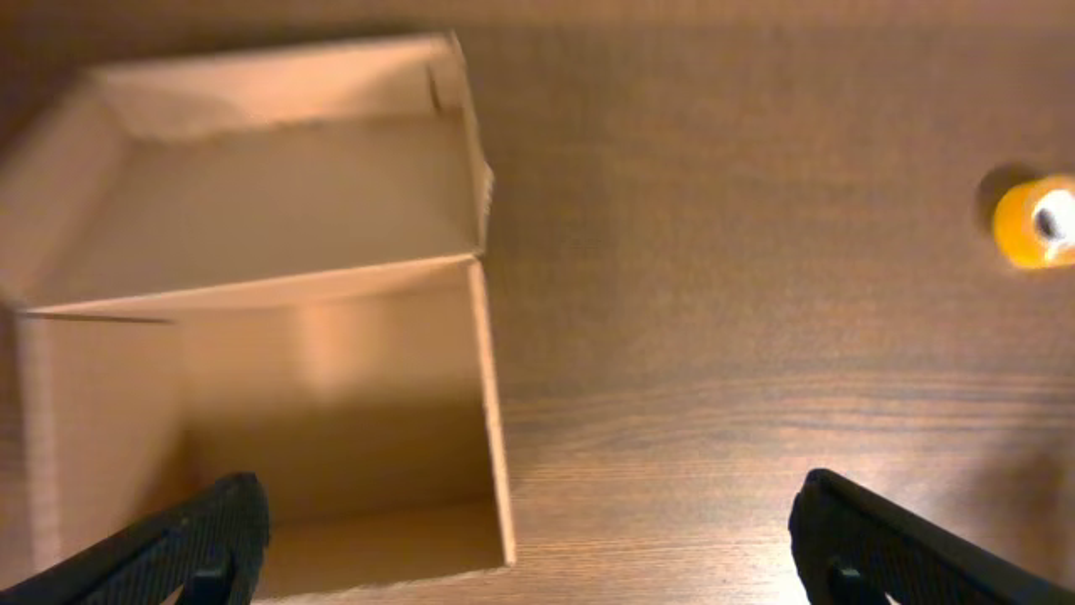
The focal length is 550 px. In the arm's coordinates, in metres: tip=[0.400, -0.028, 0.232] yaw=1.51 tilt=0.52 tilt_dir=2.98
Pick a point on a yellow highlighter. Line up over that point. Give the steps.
Yellow highlighter: pixel (1035, 209)
Where the gripper would land: (516, 382)
Gap right in the picture ≈ 0.330 m
Gap up in the picture ≈ 0.112 m
Picture right, in the arm's axes = (cos(yaw), sin(yaw)) = (cos(1.51), sin(1.51)) = (0.061, 0.998)
Picture up, in the arm's axes = (-sin(yaw), cos(yaw)) = (-0.998, 0.061)
Move = gap right × picture right + gap up × picture up = 0.330 × (0.061, 0.998) + 0.112 × (-0.998, 0.061) = (-0.092, 0.336) m
Goal = tip + move = (0.400, -0.028) + (-0.092, 0.336) = (0.308, 0.308) m
Length of the move = √((-0.092)² + 0.336²) = 0.348 m
Lined up to begin with (within 0.02 m)? 0.348 ≥ 0.02, so no
